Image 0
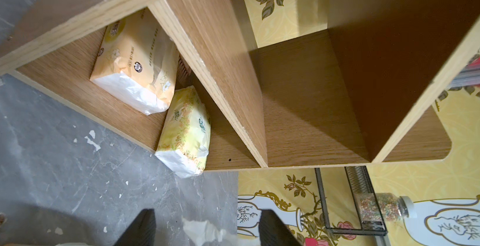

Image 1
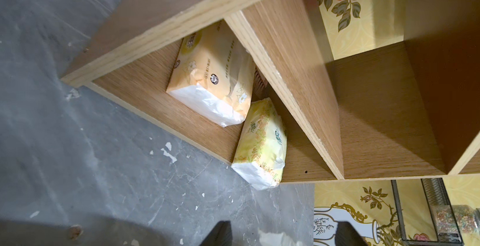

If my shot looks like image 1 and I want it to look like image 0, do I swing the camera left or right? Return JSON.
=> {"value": "right"}
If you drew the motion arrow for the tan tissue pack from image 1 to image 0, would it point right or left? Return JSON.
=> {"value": "left"}
